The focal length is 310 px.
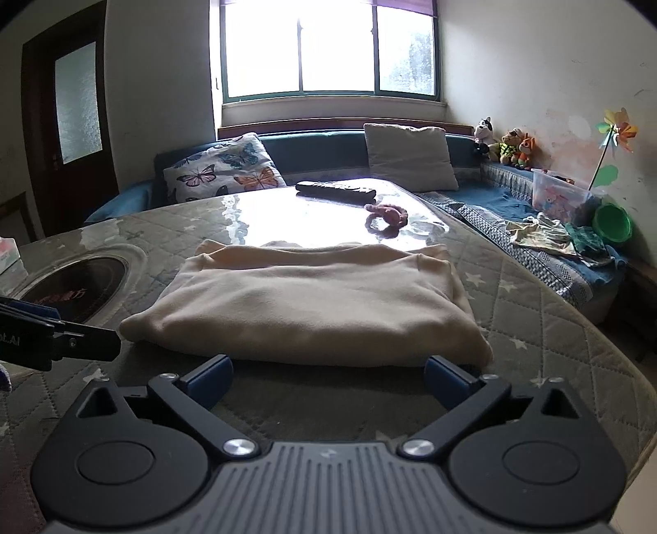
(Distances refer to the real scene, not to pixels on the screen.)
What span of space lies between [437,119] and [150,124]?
2.494 m

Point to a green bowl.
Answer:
[612, 222]

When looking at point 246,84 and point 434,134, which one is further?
point 246,84

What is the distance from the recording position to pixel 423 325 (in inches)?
7.40

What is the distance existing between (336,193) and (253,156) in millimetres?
1253

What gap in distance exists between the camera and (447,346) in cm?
18.0

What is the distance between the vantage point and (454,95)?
7.491 feet

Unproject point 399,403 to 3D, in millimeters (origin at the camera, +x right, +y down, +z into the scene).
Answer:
(43, 73, 174)

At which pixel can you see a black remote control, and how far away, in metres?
[335,190], 0.555 metres

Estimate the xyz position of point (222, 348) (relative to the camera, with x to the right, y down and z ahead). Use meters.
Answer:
(-0.074, 0.045, 0.199)

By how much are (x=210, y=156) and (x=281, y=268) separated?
5.179 ft

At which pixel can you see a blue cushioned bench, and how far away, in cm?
(494, 199), 163.9 cm

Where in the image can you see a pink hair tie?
(386, 214)

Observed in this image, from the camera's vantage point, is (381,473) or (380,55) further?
(380,55)

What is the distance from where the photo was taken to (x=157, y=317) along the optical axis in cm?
20.7

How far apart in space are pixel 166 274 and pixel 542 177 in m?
1.824

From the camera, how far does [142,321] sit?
20.2 cm

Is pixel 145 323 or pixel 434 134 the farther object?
pixel 434 134

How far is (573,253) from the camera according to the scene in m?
0.975

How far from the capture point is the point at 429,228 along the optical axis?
1.341 feet

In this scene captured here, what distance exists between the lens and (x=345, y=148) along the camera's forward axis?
6.030 ft
